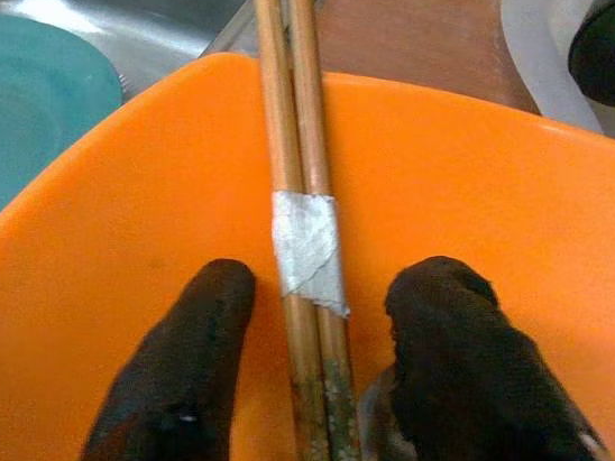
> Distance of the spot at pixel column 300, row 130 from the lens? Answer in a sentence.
In this image, the depth of the spot at pixel column 300, row 130 is roughly 11.0 cm.
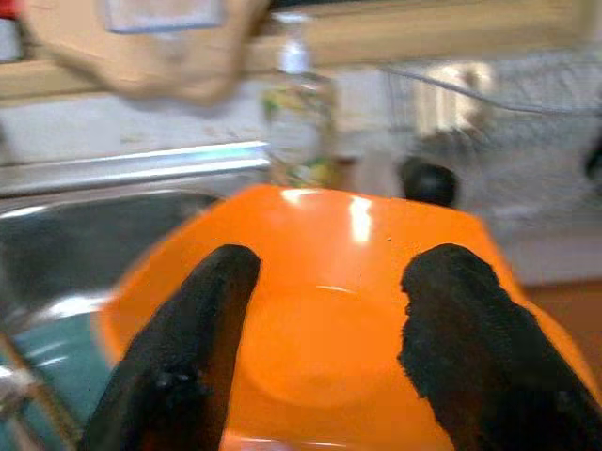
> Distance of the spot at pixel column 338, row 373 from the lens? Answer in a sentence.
In this image, the depth of the spot at pixel column 338, row 373 is roughly 20.5 cm.
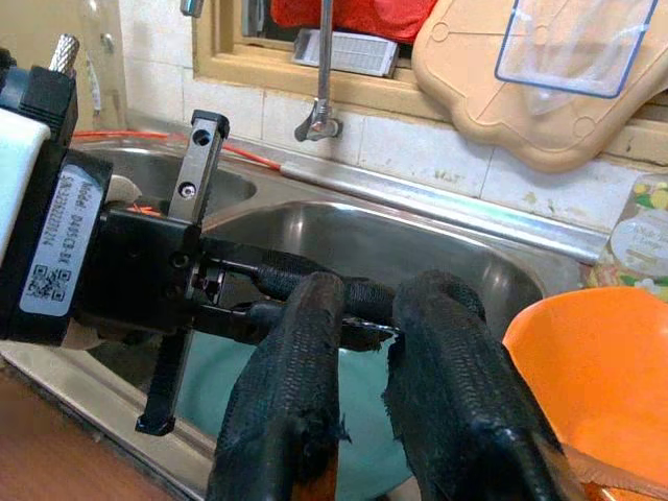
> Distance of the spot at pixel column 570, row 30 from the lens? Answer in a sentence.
In this image, the depth of the spot at pixel column 570, row 30 is roughly 43.3 cm.
